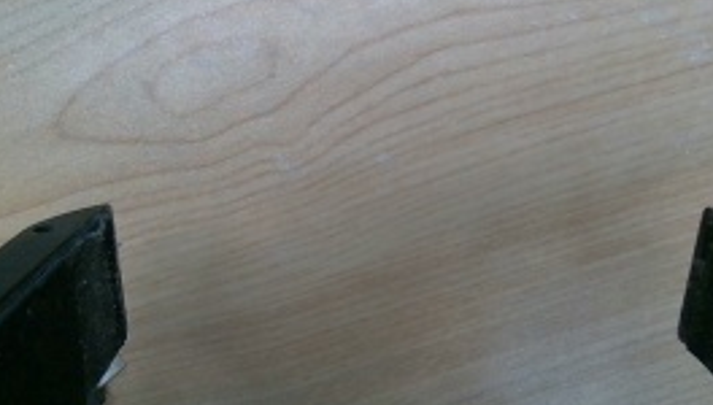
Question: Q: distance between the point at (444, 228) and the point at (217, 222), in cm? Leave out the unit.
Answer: 4

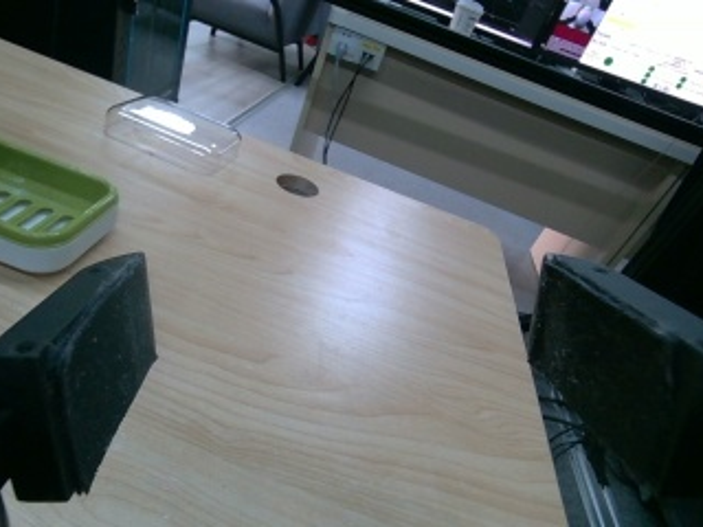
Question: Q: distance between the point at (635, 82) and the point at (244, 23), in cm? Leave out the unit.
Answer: 206

